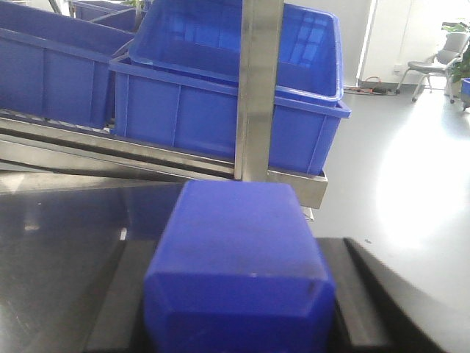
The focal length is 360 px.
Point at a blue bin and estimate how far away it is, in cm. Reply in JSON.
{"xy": [239, 279], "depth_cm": 7.6}
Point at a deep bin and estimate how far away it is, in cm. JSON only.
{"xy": [170, 109], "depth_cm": 70.9}
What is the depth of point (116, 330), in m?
0.07
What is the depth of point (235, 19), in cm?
93.9
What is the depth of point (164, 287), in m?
0.07
